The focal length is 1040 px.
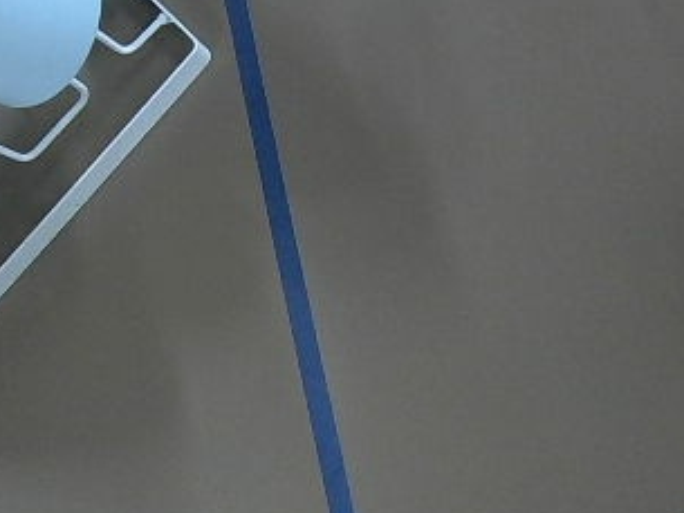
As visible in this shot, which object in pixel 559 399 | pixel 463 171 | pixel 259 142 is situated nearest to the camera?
pixel 559 399

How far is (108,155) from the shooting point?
45.6 cm

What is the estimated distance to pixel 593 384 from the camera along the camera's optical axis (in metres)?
0.384

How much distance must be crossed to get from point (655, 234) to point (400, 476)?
0.133 m

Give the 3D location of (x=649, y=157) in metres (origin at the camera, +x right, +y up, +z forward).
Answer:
(0.115, 0.037, 0.393)

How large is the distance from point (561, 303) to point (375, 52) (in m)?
0.131

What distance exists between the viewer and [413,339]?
1.337 feet

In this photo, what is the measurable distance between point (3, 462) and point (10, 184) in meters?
0.125

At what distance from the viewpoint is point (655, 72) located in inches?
15.68

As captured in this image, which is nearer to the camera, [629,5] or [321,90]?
[629,5]

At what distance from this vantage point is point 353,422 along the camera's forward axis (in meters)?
0.409

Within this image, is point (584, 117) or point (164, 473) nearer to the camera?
point (584, 117)

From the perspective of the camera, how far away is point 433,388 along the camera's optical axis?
402 mm

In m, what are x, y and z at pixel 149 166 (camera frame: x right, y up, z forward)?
(-0.085, 0.039, 0.459)

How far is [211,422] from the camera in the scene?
427mm

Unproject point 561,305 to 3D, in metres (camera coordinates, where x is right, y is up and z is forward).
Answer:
(0.083, -0.019, 0.392)

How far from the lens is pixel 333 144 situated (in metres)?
0.434

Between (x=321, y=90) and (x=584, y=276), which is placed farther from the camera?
(x=321, y=90)

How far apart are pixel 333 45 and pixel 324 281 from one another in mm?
101

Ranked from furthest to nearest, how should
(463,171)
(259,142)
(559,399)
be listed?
(259,142), (463,171), (559,399)

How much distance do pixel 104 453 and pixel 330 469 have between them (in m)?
0.101

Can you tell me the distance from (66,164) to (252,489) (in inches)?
6.69

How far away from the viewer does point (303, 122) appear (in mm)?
440
